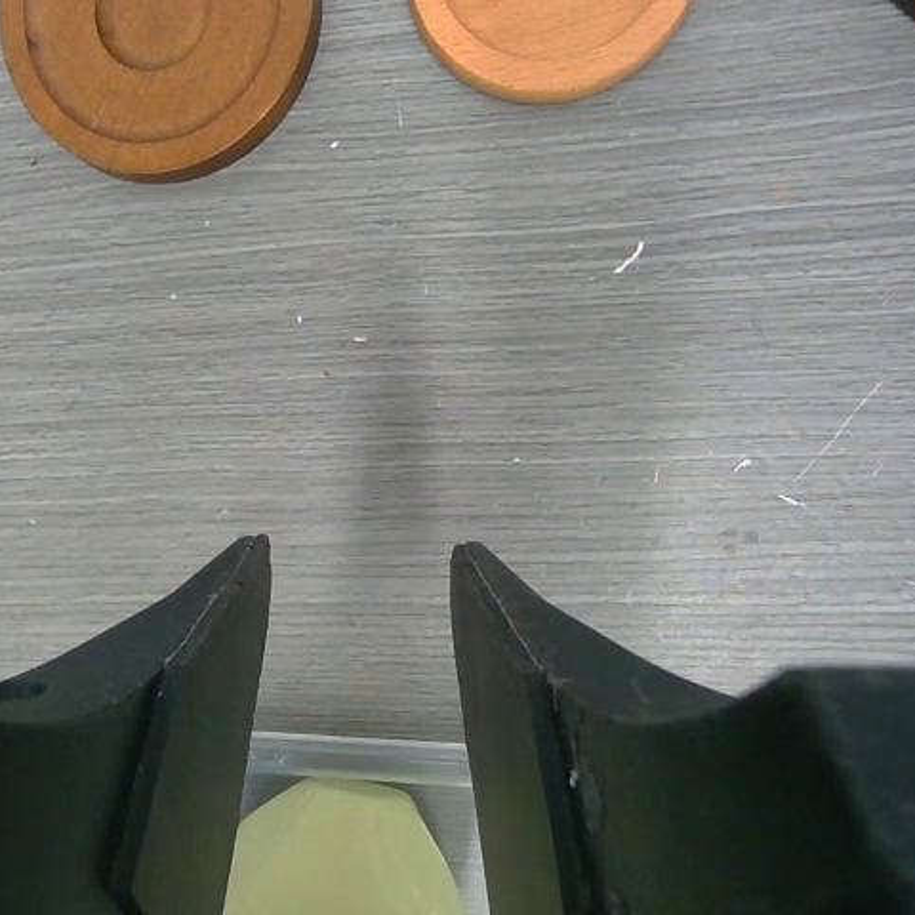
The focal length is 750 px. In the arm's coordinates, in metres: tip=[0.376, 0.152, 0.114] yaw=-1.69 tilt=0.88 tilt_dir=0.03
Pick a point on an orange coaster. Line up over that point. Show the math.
Orange coaster: pixel (517, 48)
Where the gripper would land: (413, 519)
Offset right in the image: about 0.033 m
Offset up in the image: about 0.145 m
Image right, in the arm's axes = (cos(yaw), sin(yaw)) = (cos(-1.69), sin(-1.69)) = (-0.119, -0.993)
Image up, in the arm's axes = (-sin(yaw), cos(yaw)) = (0.993, -0.119)
Move = offset right * image right + offset up * image up = 0.033 * (-0.119, -0.993) + 0.145 * (0.993, -0.119) = (0.140, -0.050) m
New position = tip + move = (0.376, 0.152) + (0.140, -0.050) = (0.516, 0.102) m
Length of the move = sqrt(0.140^2 + (-0.050)^2) = 0.149 m
Lined up before the move (within 0.02 m)? 0.149 >= 0.02, so no
